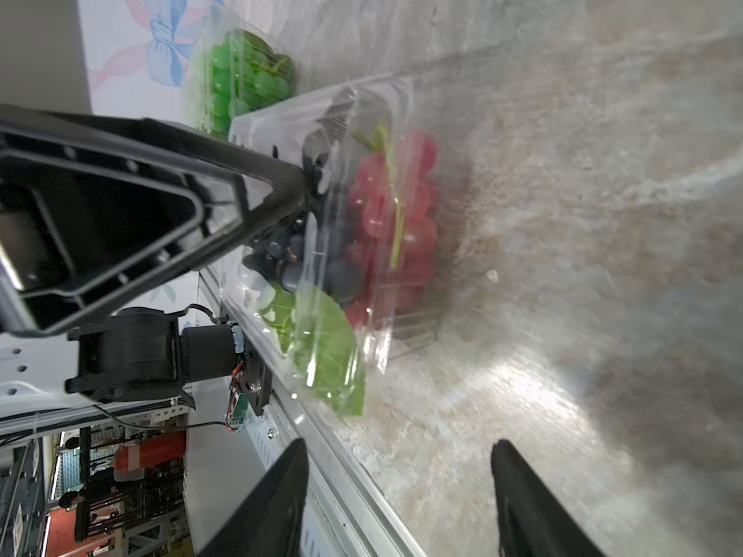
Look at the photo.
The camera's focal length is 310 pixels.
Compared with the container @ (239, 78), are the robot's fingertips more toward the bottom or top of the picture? bottom
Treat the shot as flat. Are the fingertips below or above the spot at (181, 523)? above
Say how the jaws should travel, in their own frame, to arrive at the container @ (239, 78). 0.171 meters left, 0.114 meters up, 0.287 meters forward
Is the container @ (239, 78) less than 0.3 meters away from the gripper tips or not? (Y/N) N
